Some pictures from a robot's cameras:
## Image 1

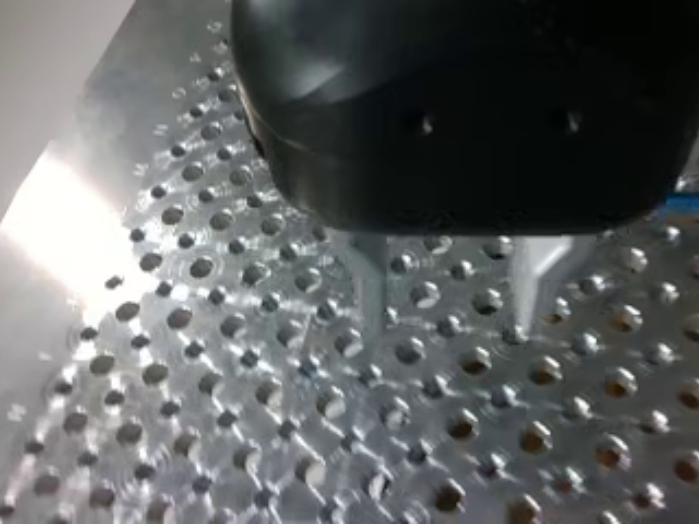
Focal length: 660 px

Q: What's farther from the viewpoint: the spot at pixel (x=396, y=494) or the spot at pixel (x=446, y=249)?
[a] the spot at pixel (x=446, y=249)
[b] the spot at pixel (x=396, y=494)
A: [a] the spot at pixel (x=446, y=249)
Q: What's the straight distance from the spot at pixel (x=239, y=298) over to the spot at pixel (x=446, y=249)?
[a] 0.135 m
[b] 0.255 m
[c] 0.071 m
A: [c] 0.071 m
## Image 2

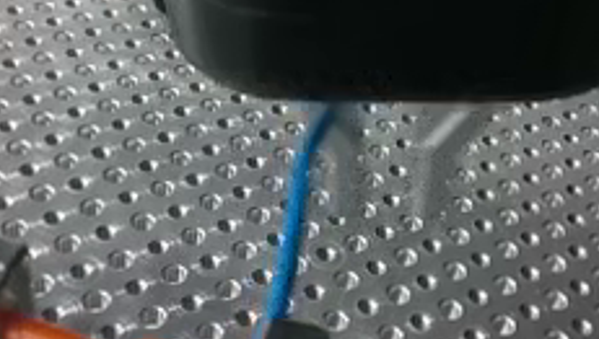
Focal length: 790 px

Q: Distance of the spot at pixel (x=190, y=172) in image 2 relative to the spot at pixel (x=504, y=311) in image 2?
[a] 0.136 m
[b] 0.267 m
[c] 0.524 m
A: [a] 0.136 m
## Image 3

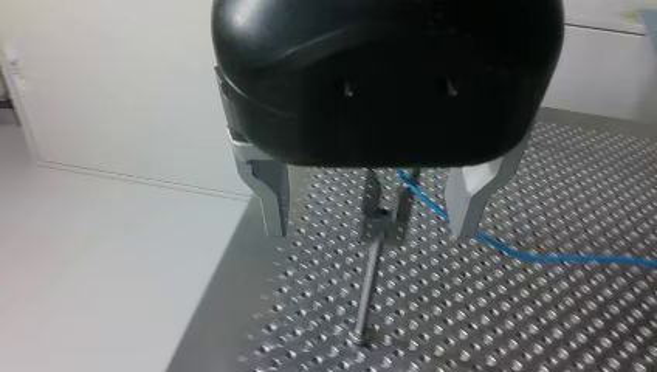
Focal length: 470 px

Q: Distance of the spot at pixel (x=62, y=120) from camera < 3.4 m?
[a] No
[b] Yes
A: [b] Yes
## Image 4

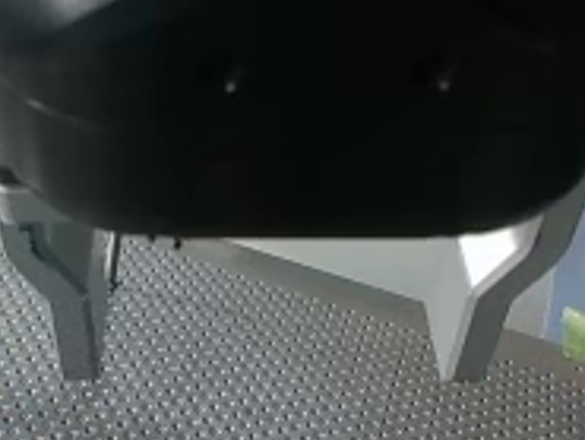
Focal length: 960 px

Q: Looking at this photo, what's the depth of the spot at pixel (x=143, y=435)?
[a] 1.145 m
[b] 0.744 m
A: [b] 0.744 m
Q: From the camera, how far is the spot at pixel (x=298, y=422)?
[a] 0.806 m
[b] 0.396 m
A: [a] 0.806 m
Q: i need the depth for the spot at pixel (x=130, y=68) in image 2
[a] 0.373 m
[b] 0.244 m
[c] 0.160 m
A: [a] 0.373 m
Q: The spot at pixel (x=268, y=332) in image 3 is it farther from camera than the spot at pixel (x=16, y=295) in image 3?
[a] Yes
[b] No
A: [b] No
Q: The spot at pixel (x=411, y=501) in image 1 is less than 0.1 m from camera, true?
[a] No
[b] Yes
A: [a] No
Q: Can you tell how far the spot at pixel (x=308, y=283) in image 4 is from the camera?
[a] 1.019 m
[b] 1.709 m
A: [a] 1.019 m
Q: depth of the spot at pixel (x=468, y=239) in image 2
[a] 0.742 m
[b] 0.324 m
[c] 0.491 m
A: [b] 0.324 m
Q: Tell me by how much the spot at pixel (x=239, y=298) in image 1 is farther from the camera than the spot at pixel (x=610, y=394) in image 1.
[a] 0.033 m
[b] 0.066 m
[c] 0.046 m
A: [c] 0.046 m
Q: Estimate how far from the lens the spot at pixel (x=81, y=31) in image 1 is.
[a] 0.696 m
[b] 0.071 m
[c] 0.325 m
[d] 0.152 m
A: [c] 0.325 m
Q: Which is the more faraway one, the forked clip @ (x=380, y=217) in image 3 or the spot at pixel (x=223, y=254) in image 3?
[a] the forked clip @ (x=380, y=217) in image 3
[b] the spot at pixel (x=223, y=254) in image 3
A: [b] the spot at pixel (x=223, y=254) in image 3
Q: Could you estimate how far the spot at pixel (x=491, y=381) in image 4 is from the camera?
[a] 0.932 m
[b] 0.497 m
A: [a] 0.932 m
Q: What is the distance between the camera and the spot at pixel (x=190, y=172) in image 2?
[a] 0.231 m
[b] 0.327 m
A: [b] 0.327 m
